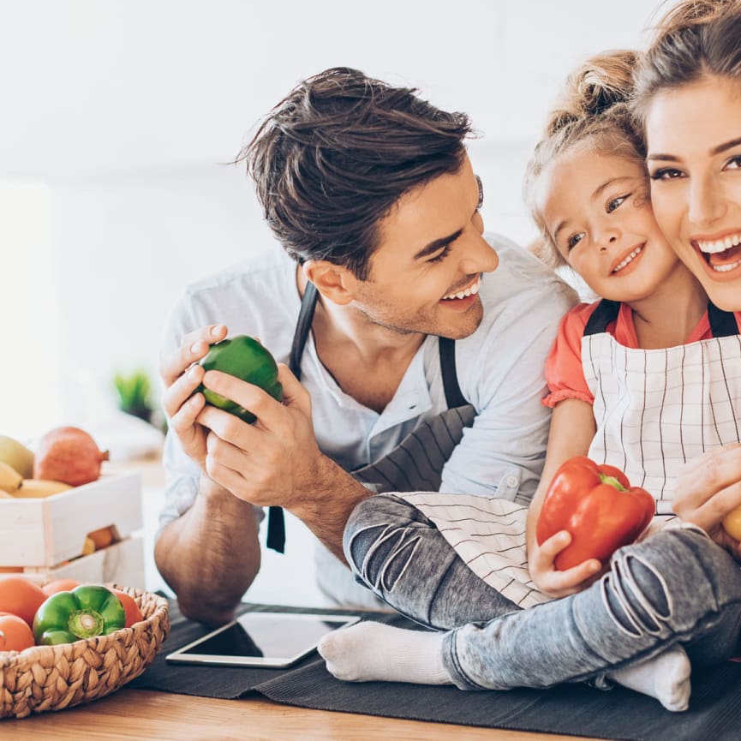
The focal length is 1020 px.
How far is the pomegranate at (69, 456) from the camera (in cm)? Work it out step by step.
Edges: (35, 456), (106, 456)
Actual size ≈ 11.0 cm
Size in pixels = 106 - 35 = 71 px
Distance = focal length * actual size / size in pixels = 1020 * 11.0 / 71 = 158.0 cm
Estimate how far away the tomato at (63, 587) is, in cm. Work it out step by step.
Edges: (42, 591), (79, 582)
Actual size ≈ 4.7 cm
Size in pixels = sqrt((79 - 42)^2 + (591 - 582)^2) = 38 px
Distance = focal length * actual size / size in pixels = 1020 * 4.7 / 38 = 126.2 cm
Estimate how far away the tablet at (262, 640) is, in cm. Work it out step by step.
Edges: (165, 657), (360, 617)
Actual size ≈ 26.5 cm
Size in pixels = sqrt((360 - 165)^2 + (657 - 617)^2) = 199 px
Distance = focal length * actual size / size in pixels = 1020 * 26.5 / 199 = 135.8 cm
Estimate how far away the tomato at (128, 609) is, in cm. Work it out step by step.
Edges: (115, 588), (130, 627)
Actual size ≈ 5.1 cm
Size in pixels = sqrt((130 - 115)^2 + (627 - 588)^2) = 42 px
Distance = focal length * actual size / size in pixels = 1020 * 5.1 / 42 = 123.9 cm
